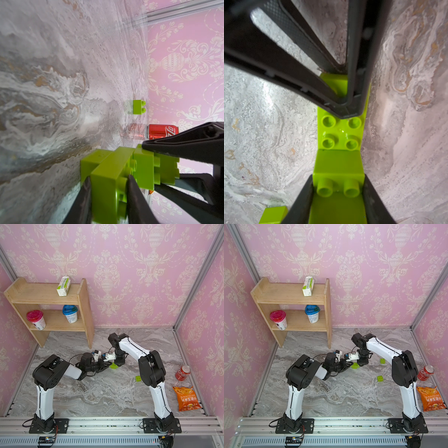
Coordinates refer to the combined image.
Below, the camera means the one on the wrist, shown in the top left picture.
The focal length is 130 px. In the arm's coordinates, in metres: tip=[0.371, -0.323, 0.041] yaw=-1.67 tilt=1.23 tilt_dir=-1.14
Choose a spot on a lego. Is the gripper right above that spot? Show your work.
Lego: pixel (110, 164)
Where the gripper would land: (78, 173)
Offset right in the image ≈ 0.003 m
Offset up in the image ≈ 0.010 m
Image right, in the arm's axes = (cos(yaw), sin(yaw)) = (cos(-1.67), sin(-1.67)) = (-0.099, -0.995)
Image up, in the arm's axes = (-sin(yaw), cos(yaw)) = (0.995, -0.099)
Move = offset right * image right + offset up * image up = 0.003 * (-0.099, -0.995) + 0.010 * (0.995, -0.099) = (0.010, -0.004) m
New position = tip + move = (0.371, -0.323) + (0.010, -0.004) = (0.381, -0.327) m
Distance to move = sqrt(0.010^2 + (-0.004)^2) = 0.011 m
Lined up (within 0.02 m)? 0.011 < 0.02, so yes
